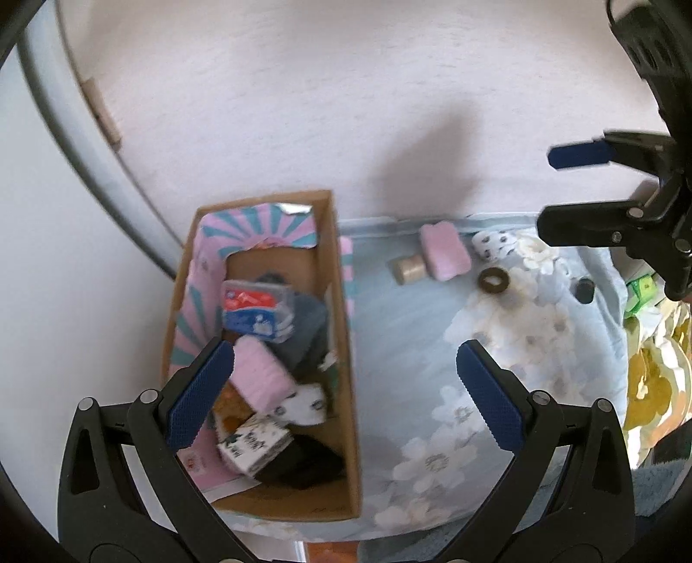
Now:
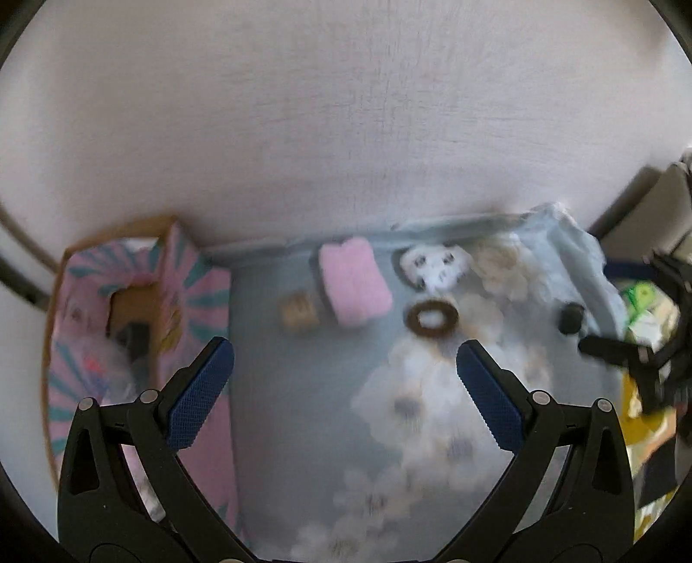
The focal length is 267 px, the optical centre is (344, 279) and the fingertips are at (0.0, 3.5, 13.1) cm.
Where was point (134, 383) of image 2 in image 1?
[294, 314]
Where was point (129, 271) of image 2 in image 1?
[262, 234]
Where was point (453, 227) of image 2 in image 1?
[505, 219]
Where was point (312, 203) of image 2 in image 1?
[415, 194]
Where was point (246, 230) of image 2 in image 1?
[370, 209]
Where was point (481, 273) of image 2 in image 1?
[522, 254]
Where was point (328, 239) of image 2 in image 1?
[425, 221]
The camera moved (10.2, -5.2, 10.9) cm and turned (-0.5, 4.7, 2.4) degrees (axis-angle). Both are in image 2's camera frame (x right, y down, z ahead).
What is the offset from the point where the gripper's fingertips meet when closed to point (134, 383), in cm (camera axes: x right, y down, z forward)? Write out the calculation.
Same point in image 1: (294, 314)
Lens distortion: too large to triangulate
Depth by eye ≈ 15.8 cm
Right of the camera ≈ -17.6 cm
Down from the camera ≈ 8.7 cm
Offset = (right, down, depth) - fingertips = (-17.6, 8.7, 15.8) - (0.0, 3.5, 13.1) = (-17.6, 5.2, 2.7) cm
Between the fingers? no
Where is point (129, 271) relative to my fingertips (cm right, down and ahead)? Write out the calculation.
Same point in image 1: (262, 234)
Lens distortion: too large to triangulate
Depth by eye ≈ 22.9 cm
Right of the camera ≈ -24.4 cm
Down from the camera ≈ -0.8 cm
Offset = (right, down, depth) - fingertips = (-24.4, -0.8, 22.9) - (0.0, 3.5, 13.1) = (-24.4, -4.3, 9.8) cm
Between the fingers? no
